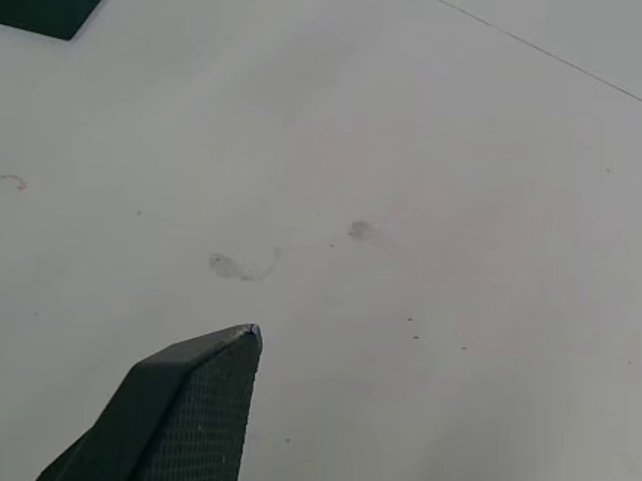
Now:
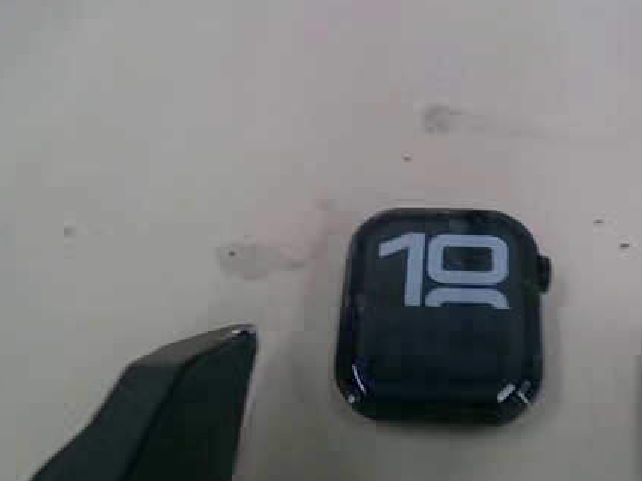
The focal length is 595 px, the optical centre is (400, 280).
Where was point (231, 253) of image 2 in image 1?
[217, 259]
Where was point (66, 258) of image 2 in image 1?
[134, 224]
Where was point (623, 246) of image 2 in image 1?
[417, 334]
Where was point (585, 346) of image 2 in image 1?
[369, 375]
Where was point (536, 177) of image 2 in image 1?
[395, 281]
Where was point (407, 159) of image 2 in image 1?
[334, 243]
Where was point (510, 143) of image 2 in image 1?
[393, 256]
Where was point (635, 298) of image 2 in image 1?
[407, 362]
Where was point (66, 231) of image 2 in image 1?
[139, 209]
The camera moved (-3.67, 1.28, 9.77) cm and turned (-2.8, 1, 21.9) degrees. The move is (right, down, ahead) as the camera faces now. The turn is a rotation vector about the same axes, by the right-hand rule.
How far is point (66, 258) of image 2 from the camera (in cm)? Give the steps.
Match in image 1: (134, 224)
Lens distortion: small
Without the rotation = (134, 224) rotated by (2.8, -1, -21.9) degrees = (114, 301)
Disparity in x = 114 − 66 = 48 px
Pixels from centre = 114 − 400 = -286 px
Depth = (focal length × move right − pixels from centre × move ahead) ÷ disparity = (595 × (-3.67) − (-286) × 9.77) ÷ 48 = (-2183.65 − (-2794.22)) ÷ 48 = 610.57 ÷ 48 = 12.7 cm
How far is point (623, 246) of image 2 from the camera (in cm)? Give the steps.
Match in image 1: (417, 334)
Lens distortion: small
Without the rotation = (417, 334) rotated by (2.8, -1, -21.9) degrees = (420, 297)
Disparity in x = 420 − 623 = -203 px
Pixels from centre = 420 − 400 = 20 px
Depth = (focal length × move right − pixels from centre × move ahead) ÷ disparity = (595 × (-3.67) − 20 × 9.77) ÷ (-203) = (-2183.65 − 195.4) ÷ (-203) = -2379.05 ÷ (-203) = 11.7 cm
